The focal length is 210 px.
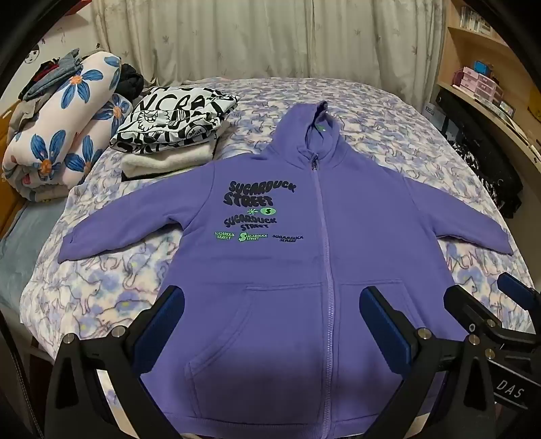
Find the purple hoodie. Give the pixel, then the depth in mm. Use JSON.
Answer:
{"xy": [298, 243], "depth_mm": 332}

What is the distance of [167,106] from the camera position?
0.450 meters

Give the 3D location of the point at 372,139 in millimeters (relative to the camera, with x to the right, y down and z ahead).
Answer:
(328, -285, 561)

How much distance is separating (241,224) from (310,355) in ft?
0.782

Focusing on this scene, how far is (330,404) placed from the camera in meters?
0.168

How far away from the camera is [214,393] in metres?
0.176

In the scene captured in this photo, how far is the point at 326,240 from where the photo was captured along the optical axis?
0.333m

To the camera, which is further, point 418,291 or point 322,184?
point 322,184

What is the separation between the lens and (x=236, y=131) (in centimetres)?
58.7

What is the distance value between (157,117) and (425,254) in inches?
27.19

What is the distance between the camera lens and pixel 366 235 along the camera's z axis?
1.102ft

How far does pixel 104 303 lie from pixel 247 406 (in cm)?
27.4

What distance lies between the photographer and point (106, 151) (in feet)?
1.953

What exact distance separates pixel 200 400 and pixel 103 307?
0.220 metres

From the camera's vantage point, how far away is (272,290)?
274 mm

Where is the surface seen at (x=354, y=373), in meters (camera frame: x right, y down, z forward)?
(0.100, 0.169, 0.187)

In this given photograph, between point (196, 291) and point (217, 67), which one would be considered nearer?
point (196, 291)

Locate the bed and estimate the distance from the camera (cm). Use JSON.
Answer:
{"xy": [388, 111], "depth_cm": 71.6}

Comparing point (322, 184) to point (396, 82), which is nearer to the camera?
point (322, 184)
